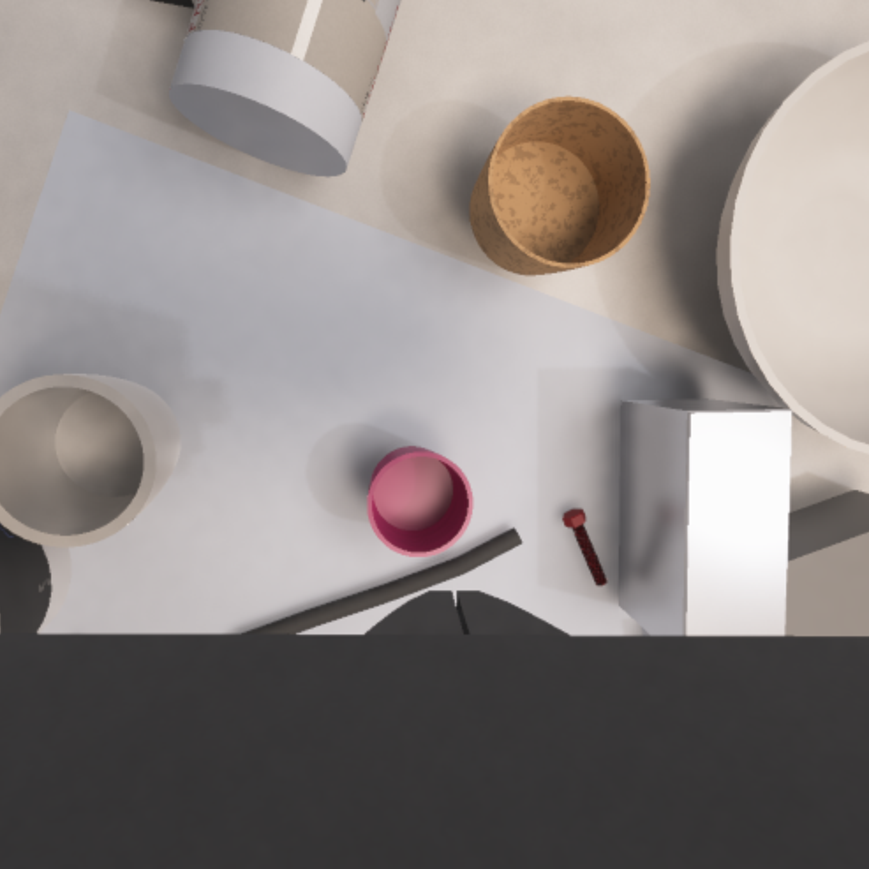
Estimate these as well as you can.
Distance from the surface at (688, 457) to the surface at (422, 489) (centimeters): 8.9 cm
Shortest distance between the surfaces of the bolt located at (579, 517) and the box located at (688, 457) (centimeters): 0.6 cm
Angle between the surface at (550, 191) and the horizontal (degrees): 0 degrees
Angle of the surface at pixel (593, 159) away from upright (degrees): 6 degrees
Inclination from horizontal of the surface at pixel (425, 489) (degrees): 0 degrees
